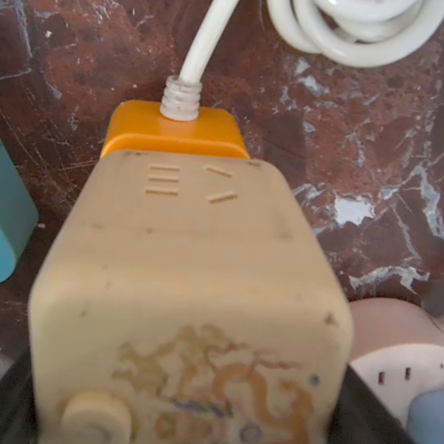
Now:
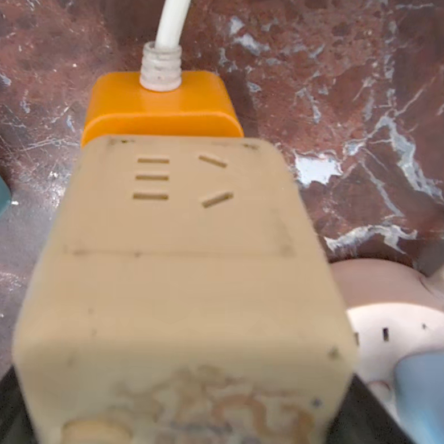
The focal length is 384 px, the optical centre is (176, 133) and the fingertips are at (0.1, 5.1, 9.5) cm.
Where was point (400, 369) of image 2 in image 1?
[414, 404]
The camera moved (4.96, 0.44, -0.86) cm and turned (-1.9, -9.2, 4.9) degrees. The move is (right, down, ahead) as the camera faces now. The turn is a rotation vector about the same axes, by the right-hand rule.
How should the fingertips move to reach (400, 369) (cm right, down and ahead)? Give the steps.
Match in image 1: (414, 404)
Lens distortion: small
Without the rotation = (414, 404) rotated by (1.9, 9.2, -4.9) degrees = (528, 393)
Parallax in x = 528 - 400 = 128 px
Pixels from centre = 528 - 176 = 352 px
Depth = (focal length × move right - pixels from centre × move ahead) / parallax = (384 × 4.96 - 352 × (-0.86)) / 128 = (1904.64 - (-302.72)) / 128 = 2207.36 / 128 = 17.2 cm
Right of the camera ≈ 10.1 cm
Down from the camera ≈ 9.9 cm
From the fingertips = (right, down, depth) - fingertips = (10.1, 9.9, 17.2) - (0.1, 5.1, 9.5) = (10.0, 4.8, 7.7) cm
Would closing now pinch that exact spot? no
